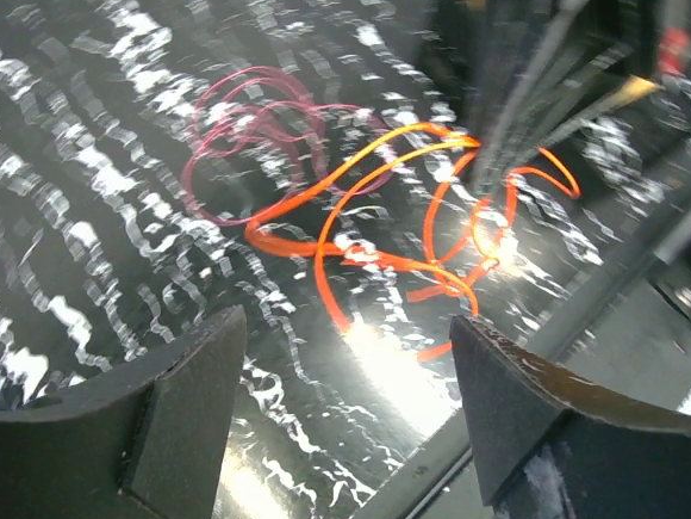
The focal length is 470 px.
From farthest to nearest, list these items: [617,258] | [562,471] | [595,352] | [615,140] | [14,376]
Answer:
[615,140] → [617,258] → [595,352] → [14,376] → [562,471]

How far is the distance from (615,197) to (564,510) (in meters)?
0.526

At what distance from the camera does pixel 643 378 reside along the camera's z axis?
1.512 ft

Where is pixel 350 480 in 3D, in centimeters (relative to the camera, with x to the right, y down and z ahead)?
(0.5, 20.0, 41.8)

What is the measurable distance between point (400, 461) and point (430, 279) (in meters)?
0.175

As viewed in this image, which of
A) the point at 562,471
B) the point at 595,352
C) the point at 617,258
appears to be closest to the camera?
the point at 562,471

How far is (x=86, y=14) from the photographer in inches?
19.85

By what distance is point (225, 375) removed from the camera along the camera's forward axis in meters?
0.121

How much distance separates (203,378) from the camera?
0.104 meters

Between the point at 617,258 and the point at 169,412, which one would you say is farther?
the point at 617,258

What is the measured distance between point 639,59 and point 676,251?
417mm

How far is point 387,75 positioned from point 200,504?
0.500 meters

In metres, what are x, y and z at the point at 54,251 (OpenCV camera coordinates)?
(-0.275, -0.008, 0.442)

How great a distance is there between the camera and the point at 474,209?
491mm

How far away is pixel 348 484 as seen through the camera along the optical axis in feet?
1.369

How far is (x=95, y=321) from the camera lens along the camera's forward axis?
0.430m

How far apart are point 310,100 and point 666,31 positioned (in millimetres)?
387

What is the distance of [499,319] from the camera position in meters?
0.467

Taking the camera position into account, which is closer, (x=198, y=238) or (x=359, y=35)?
(x=198, y=238)

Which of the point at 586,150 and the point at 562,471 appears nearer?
the point at 562,471

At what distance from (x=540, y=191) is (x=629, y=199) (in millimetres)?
108

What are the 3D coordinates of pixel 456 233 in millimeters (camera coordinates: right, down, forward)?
(117, -27, 484)

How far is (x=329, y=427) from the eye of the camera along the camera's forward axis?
16.83 inches
